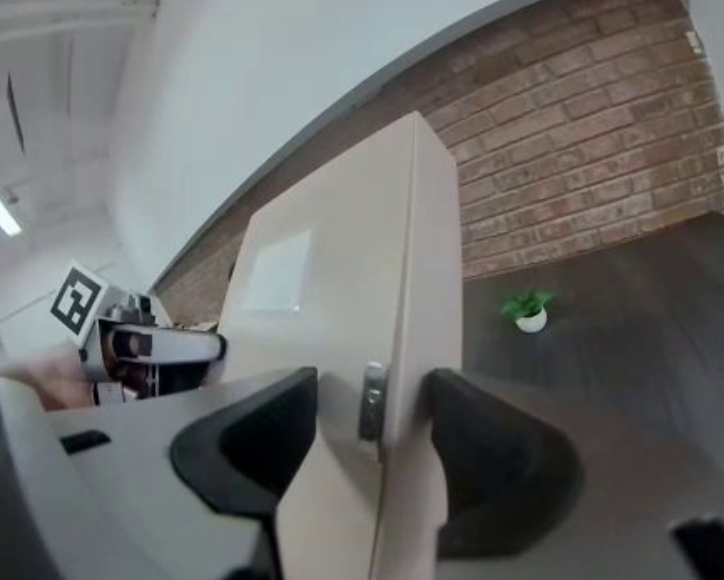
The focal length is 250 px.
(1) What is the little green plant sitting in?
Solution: A small white pot
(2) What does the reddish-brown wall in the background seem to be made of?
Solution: It seems to be made of bricks.
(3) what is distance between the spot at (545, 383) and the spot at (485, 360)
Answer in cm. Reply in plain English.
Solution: The 3D distance between the spot at (545, 383) and the spot at (485, 360) comes to 13.1 cm.
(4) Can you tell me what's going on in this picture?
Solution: A gripper with dark fingers is closed around the edge of a pale box-like object with a small metal latch, while another device with a black-and-white square marker is off to the left.
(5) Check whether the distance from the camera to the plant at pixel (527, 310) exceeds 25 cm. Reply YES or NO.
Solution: YES
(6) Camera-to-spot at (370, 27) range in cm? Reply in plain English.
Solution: The camera sees the spot at (370, 27) at a depth of 41.5 cm.
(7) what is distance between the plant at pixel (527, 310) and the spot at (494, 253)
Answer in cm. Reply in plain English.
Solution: The real-world distance between the plant at pixel (527, 310) and the spot at (494, 253) is approximately 31.9 cm.
